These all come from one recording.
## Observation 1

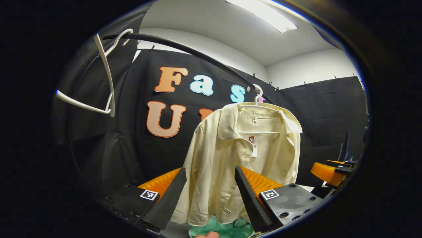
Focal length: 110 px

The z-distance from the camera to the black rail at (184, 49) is 18.4 cm.
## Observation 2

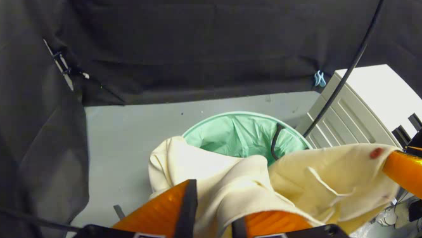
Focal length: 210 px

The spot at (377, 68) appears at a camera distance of 72.4 cm.
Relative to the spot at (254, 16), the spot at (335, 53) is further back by 28.1 cm.
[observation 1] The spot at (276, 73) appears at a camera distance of 175.3 cm.
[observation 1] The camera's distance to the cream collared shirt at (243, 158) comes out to 26.6 cm.
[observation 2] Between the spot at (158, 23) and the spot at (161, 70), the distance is 28.3 cm.
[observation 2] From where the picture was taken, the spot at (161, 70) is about 92.6 cm away.
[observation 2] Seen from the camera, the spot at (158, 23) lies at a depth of 69.3 cm.
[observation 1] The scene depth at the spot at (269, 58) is 173.2 cm.
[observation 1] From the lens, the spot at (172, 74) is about 87.1 cm away.
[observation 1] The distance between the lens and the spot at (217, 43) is 138.4 cm.
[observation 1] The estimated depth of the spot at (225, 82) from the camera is 98.7 cm.
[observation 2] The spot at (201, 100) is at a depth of 117.0 cm.
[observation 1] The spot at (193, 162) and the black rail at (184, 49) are 35.6 cm apart.
